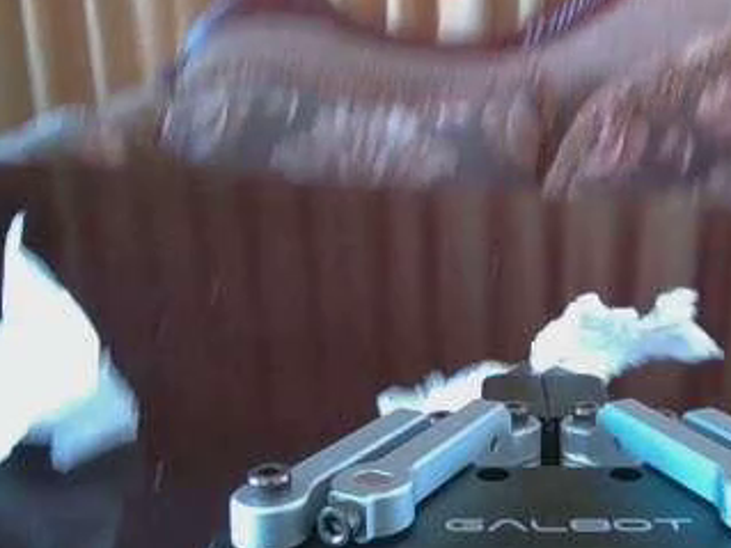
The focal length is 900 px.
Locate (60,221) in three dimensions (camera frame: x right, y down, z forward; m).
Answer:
(-0.170, -0.031, 0.536)

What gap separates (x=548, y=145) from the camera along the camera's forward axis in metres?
1.500

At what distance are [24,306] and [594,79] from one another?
139.2 cm

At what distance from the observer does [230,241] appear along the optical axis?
492 mm

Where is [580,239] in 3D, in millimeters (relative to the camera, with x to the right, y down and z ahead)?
(113, -18, 460)

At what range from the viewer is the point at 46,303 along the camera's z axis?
326 mm

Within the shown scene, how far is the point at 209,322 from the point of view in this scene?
1.329 feet

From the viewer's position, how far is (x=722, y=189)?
130.0 cm

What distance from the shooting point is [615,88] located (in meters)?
1.408

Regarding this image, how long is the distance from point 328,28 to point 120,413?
1.532m

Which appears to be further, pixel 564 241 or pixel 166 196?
pixel 166 196

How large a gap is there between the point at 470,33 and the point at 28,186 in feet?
5.797

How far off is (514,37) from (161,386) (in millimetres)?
1449

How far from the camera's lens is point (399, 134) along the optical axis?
153.9 centimetres

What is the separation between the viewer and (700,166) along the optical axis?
132.1cm

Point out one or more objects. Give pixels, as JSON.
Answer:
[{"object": "paper", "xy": [622, 329]}]
